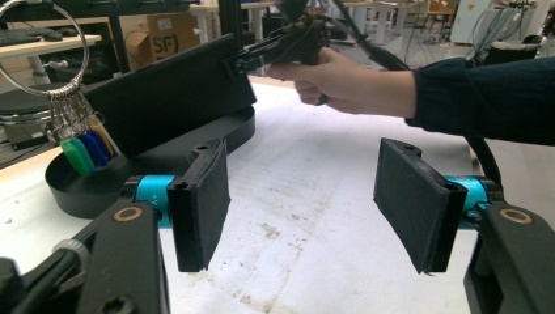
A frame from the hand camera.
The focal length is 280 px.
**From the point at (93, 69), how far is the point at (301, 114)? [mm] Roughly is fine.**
2648 millimetres.

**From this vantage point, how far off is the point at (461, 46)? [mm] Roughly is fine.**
4222 millimetres.

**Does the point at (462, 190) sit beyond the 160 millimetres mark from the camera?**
No.

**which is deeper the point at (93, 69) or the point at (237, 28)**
The point at (93, 69).

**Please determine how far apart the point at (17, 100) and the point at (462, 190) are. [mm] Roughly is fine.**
1273 millimetres.

